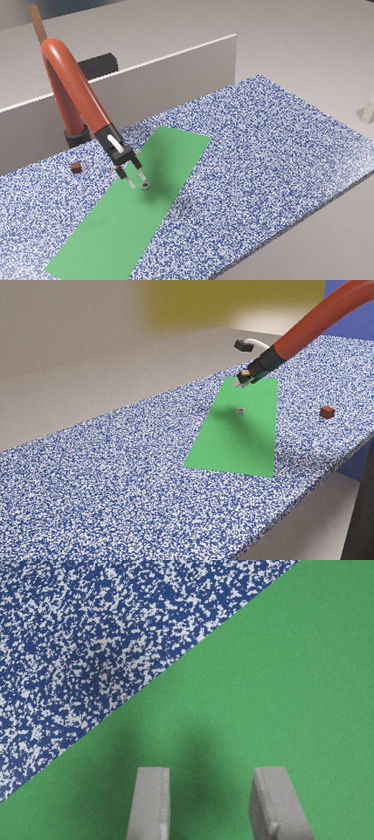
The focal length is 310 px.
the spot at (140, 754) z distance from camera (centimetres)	19.9
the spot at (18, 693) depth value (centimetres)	23.6
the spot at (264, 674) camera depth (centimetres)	19.2
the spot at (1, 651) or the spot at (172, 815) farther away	spot at (1, 651)
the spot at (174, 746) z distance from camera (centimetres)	19.4
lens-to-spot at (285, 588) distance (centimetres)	20.3
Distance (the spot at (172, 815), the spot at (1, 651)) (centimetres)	18.8
